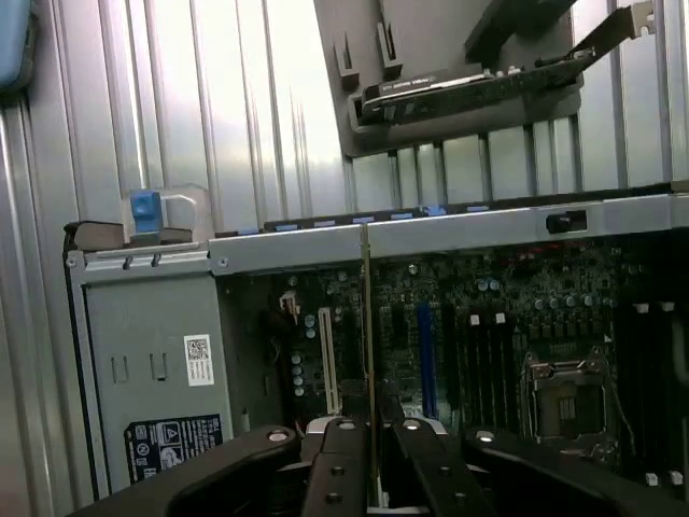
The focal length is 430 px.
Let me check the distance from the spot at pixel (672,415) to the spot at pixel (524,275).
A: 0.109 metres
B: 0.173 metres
B
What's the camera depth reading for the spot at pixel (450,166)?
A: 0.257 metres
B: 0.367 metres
B
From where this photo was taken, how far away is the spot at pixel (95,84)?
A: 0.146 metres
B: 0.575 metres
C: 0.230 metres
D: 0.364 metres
D
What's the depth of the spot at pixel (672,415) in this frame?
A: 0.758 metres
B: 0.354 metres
B
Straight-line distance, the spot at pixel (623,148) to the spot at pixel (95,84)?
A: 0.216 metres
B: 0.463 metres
B
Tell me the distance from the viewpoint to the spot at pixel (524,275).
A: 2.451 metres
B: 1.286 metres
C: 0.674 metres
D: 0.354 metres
D
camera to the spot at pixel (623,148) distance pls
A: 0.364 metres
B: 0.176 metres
A
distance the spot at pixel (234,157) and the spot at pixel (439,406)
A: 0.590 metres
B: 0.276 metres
B
